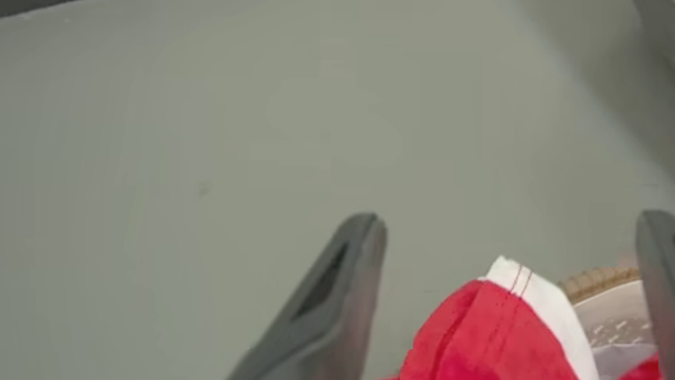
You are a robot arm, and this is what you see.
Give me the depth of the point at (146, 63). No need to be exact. 54 cm
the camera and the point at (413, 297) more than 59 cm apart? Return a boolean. False
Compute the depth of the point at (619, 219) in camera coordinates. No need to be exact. 43 cm
